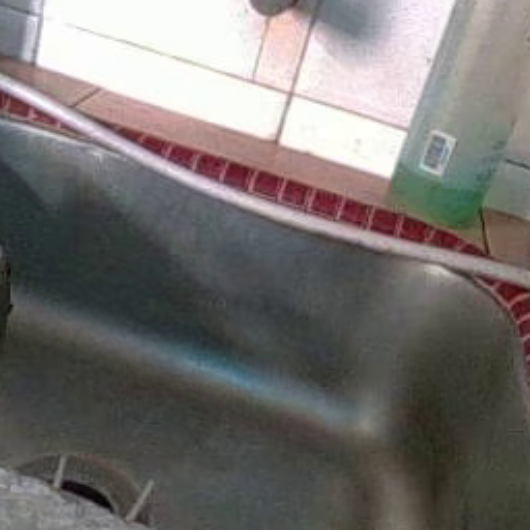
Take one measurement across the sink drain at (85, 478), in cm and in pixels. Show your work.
Physical span ≈ 7.1 cm
Edges: (34, 459), (148, 503)
Span in pixels = sqrt((148 - 34)^2 + (503 - 459)^2) = 122 px
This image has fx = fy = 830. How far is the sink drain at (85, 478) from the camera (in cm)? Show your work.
Depth = focal length * physical span / span in pixels = 830 * 7.1 / 122 = 48.3 cm
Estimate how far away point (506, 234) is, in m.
0.54
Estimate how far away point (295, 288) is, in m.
0.53
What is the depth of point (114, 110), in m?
0.58
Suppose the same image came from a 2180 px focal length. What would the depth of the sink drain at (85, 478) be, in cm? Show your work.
Depth = focal length * physical span / span in pixels = 2180 * 7.1 / 122 = 126.9 cm
